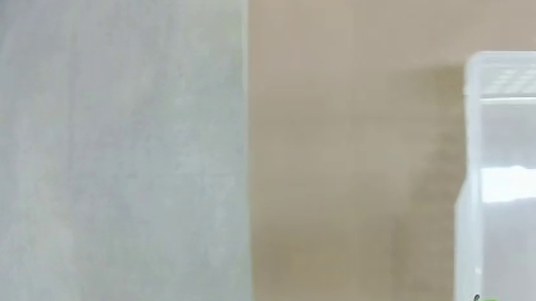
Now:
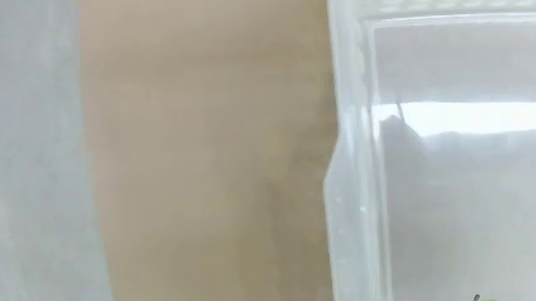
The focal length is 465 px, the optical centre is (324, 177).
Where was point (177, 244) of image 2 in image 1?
[315, 255]
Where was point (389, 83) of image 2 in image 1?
[485, 145]
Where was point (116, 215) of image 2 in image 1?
[266, 229]
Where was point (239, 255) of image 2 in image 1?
[364, 266]
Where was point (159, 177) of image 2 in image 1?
[308, 202]
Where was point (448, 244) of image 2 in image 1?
[520, 265]
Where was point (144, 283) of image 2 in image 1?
[281, 285]
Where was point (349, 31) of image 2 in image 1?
[479, 108]
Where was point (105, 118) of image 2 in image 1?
[267, 152]
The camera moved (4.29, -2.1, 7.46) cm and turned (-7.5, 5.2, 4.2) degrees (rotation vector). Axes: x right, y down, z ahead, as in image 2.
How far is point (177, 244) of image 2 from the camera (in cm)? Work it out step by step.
Same point in image 1: (315, 255)
Lens distortion: too large to triangulate
Estimated depth ≈ 22.2 cm
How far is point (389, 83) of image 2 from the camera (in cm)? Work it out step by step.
Same point in image 1: (485, 145)
Lens distortion: too large to triangulate
Estimated depth ≈ 20.4 cm
